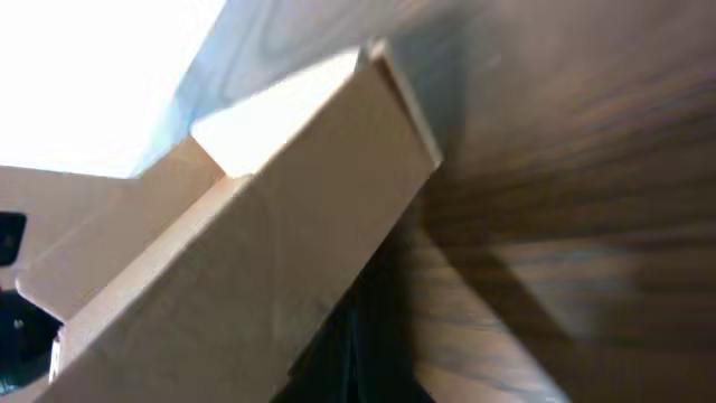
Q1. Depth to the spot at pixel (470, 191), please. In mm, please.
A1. 114 millimetres

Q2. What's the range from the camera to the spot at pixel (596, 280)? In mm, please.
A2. 84 millimetres

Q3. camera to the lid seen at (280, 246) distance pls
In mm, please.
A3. 82 millimetres

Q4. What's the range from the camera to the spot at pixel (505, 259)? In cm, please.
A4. 10.3 centimetres

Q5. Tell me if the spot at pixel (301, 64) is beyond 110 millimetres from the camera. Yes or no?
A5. Yes

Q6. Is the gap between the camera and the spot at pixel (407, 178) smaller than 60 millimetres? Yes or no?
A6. No

